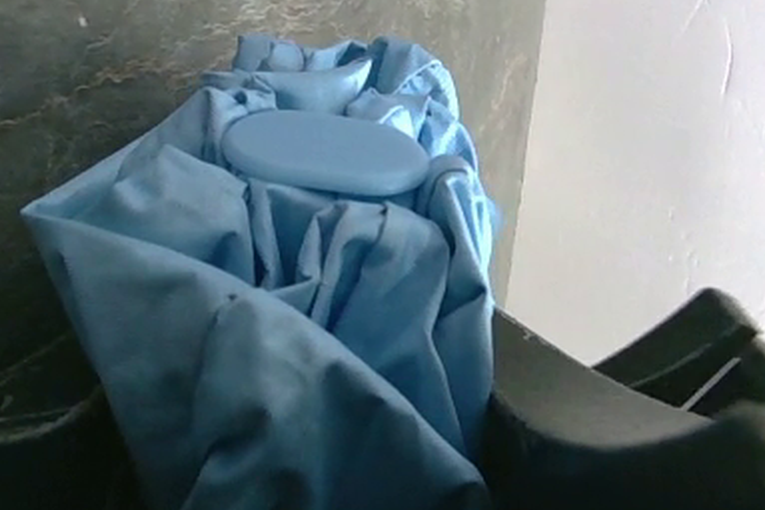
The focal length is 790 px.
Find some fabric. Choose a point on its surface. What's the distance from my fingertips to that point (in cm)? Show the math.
Where the fingertips would meet: at (304, 262), depth ≈ 14.9 cm
Fabric: at (288, 341), depth ≈ 7.7 cm
Ahead = object depth - fingertip depth = 7.7 - 14.9 = -7.2 cm
Right of the fingertips ≈ -0.1 cm
Down from the fingertips ≈ -0.2 cm
Straight-line distance = √(ahead² + right² + down²) = √((-7.2)² + (-0.1)² + (-0.2)²) = 7.2 cm
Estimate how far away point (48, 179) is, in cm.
12.8
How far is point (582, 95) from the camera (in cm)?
73.6
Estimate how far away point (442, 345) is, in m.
0.09
